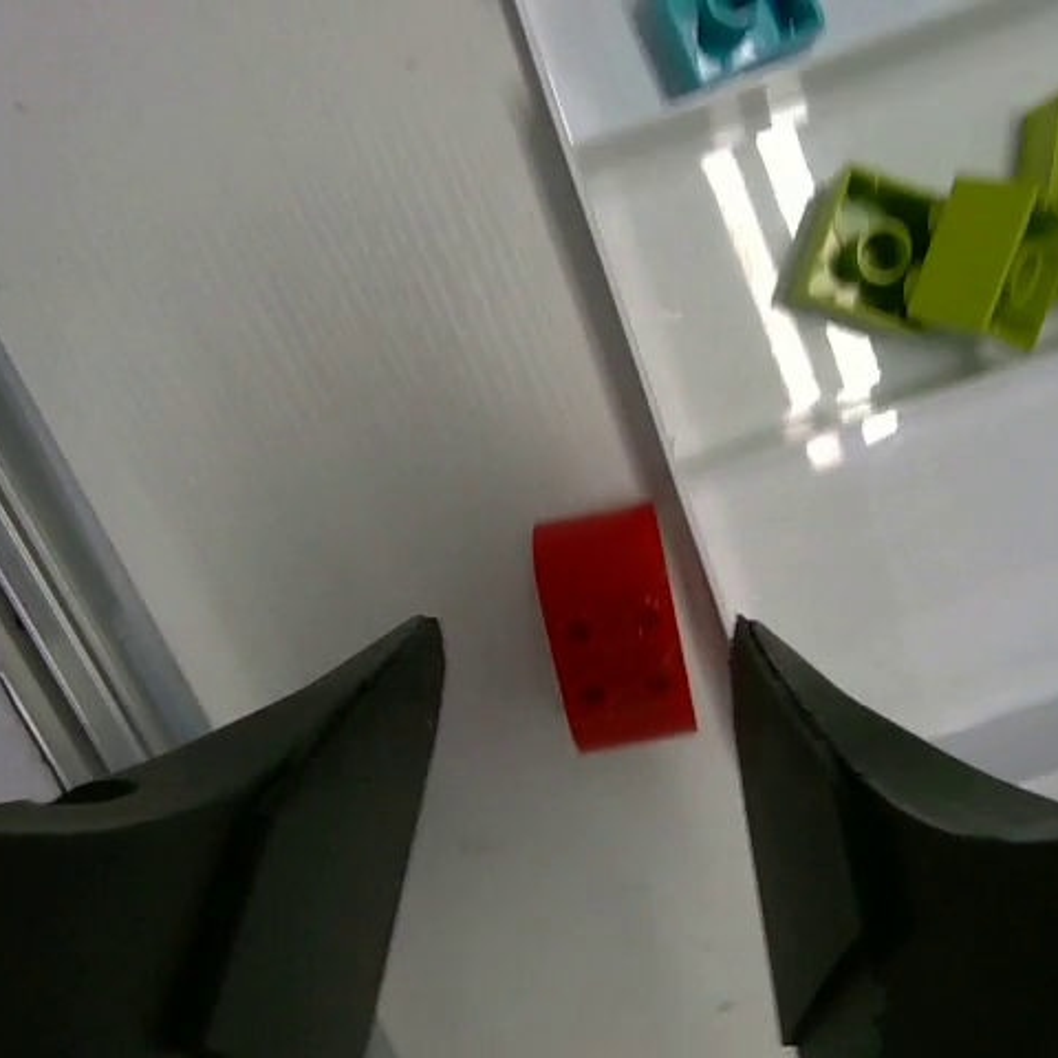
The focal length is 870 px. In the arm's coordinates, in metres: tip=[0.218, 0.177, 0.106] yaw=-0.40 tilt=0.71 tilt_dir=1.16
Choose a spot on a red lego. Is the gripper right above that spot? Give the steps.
Red lego: at (600, 563)
Where the gripper would land: (594, 567)
Error right in the picture ≈ 0.001 m
Error up in the picture ≈ 0.001 m
Picture right, in the arm's axes = (cos(yaw), sin(yaw)) = (cos(-0.40), sin(-0.40)) = (0.921, -0.389)
Picture up, in the arm's axes = (-sin(yaw), cos(yaw)) = (0.389, 0.921)
Move = error right × picture right + error up × picture up = 0.001 × (0.921, -0.389) + 0.001 × (0.389, 0.921) = (0.001, 0.001) m
Goal = tip + move = (0.218, 0.177) + (0.001, 0.001) = (0.219, 0.178) m
Distance to move = √(0.001² + 0.001²) = 0.001 m
Lined up (within 0.02 m)? 0.001 < 0.02, so yes
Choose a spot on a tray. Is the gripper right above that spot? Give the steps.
Tray: at (997, 549)
Where the gripper would land: (594, 567)
Error right in the picture ≈ 0.111 m
Error up in the picture ≈ -0.001 m
Picture right, in the arm's axes = (cos(yaw), sin(yaw)) = (cos(-0.40), sin(-0.40)) = (0.921, -0.389)
Picture up, in the arm's axes = (-sin(yaw), cos(yaw)) = (0.389, 0.921)
Move = error right × picture right + error up × picture up = 0.111 × (0.921, -0.389) + (-0.001) × (0.389, 0.921) = (0.102, -0.044) m
Goal = tip + move = (0.218, 0.177) + (0.102, -0.044) = (0.320, 0.133) m
Distance to move = √(0.102² + (-0.044)²) = 0.111 m
Lined up (within 0.02 m)? 0.111 ≥ 0.02, so no
